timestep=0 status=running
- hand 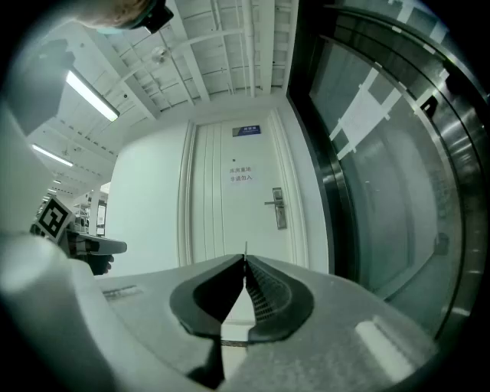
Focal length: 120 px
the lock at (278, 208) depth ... 896 mm
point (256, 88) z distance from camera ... 1261 mm
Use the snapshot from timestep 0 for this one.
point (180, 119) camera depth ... 1220 mm
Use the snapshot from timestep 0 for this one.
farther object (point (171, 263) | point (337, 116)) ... point (171, 263)
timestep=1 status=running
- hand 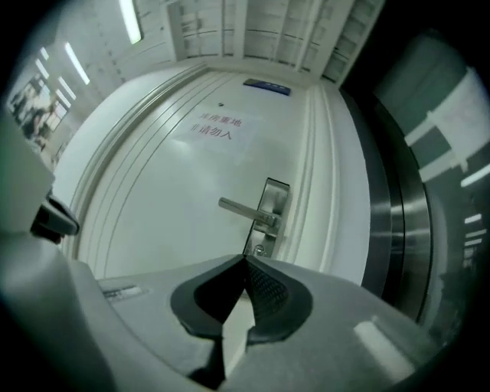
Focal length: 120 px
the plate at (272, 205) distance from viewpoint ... 304 mm
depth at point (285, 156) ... 365 mm
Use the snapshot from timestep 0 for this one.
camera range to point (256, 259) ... 95 mm
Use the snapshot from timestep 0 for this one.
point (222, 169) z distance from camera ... 1027 mm
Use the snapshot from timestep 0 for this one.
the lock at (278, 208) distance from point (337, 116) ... 869 mm
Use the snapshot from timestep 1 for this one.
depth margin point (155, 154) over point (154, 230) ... 82 mm
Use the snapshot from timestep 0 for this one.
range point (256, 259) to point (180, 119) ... 1748 mm
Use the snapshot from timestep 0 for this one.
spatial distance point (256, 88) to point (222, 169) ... 1309 mm
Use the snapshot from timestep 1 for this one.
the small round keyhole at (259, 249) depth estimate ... 265 mm
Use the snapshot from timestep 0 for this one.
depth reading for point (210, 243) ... 888 mm
